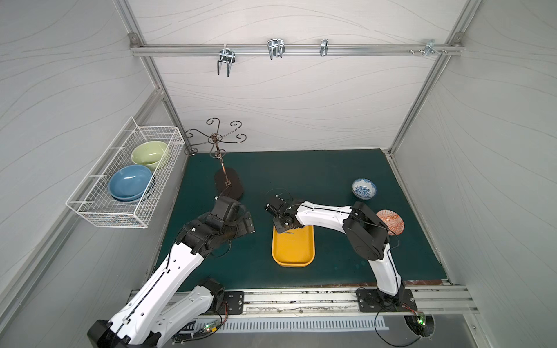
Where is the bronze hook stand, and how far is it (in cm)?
(229, 184), 107.2 cm
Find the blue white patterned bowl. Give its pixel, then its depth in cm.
(364, 189), 105.9 cm
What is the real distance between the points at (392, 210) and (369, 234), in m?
0.486
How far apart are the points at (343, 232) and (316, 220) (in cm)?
10.5
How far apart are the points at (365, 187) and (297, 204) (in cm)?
51.4
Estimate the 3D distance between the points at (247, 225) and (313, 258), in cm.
29.7
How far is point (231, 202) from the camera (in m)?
0.560
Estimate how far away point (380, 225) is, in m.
0.553
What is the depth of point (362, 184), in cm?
105.9
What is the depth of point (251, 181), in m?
1.073
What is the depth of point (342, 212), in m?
0.566
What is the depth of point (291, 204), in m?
0.713
